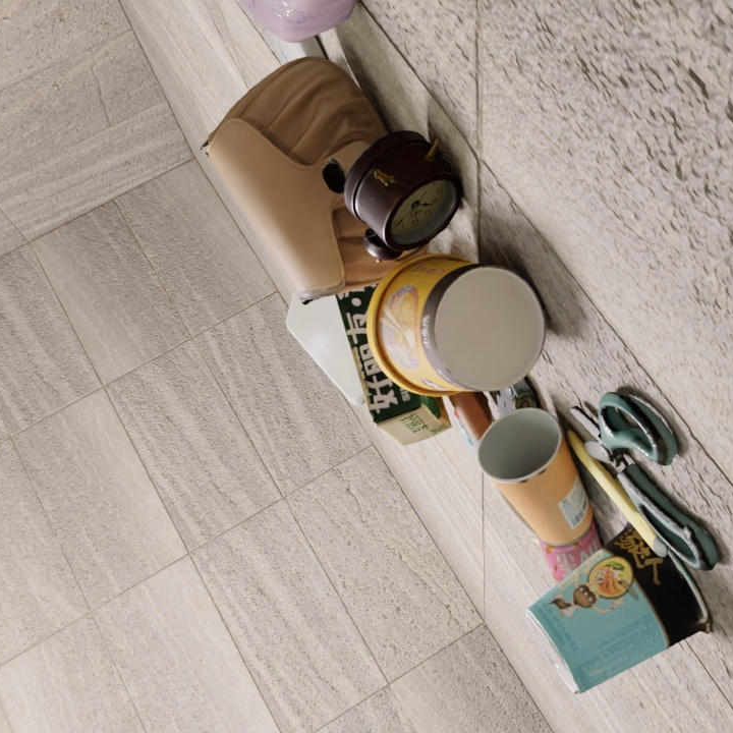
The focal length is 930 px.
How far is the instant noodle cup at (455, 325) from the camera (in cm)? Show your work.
Opposite edges: (367, 325), (545, 325)
True span ≈ 13.9 cm
Apparent span = 545 − 367 = 178 px
Distance = focal length × true span / apparent span = 930 × 13.9 / 178 = 72.6 cm
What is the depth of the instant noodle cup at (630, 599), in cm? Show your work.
Opposite edges: (543, 645), (688, 568)
True span ≈ 13.4 cm
Apparent span = √((688 − 543)² + (645 − 568)²) = 164 px
Distance = focal length × true span / apparent span = 930 × 13.4 / 164 = 76.0 cm
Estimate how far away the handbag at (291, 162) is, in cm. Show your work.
Opposite edges: (253, 85), (380, 279)
True span ≈ 20.3 cm
Apparent span = √((380 − 253)² + (279 − 85)²) = 232 px
Distance = focal length × true span / apparent span = 930 × 20.3 / 232 = 81.4 cm
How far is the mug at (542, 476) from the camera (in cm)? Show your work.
Opposite edges: (506, 414), (570, 543)
True span ≈ 13.0 cm
Apparent span = √((570 − 506)² + (543 − 414)²) = 144 px
Distance = focal length × true span / apparent span = 930 × 13.0 / 144 = 84.0 cm
